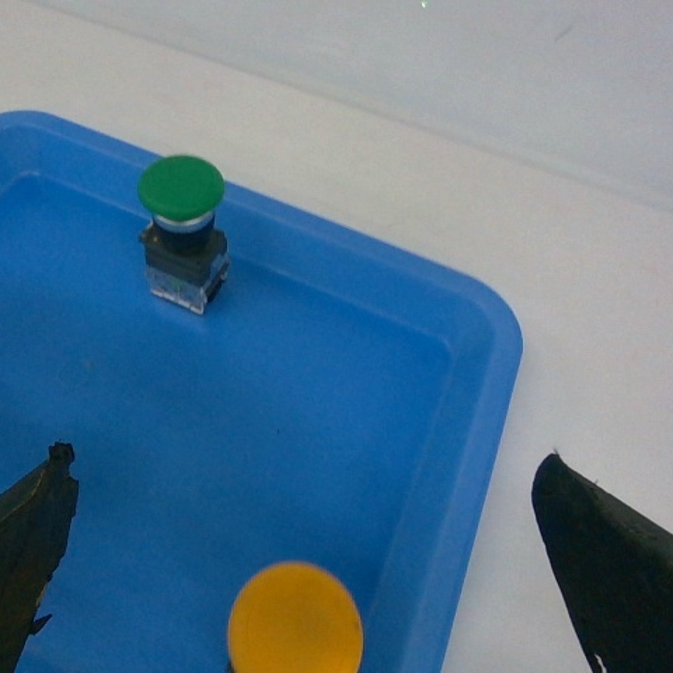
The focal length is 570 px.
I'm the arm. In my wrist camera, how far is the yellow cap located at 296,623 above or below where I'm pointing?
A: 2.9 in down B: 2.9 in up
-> A
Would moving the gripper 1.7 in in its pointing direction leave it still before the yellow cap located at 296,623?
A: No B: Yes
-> A
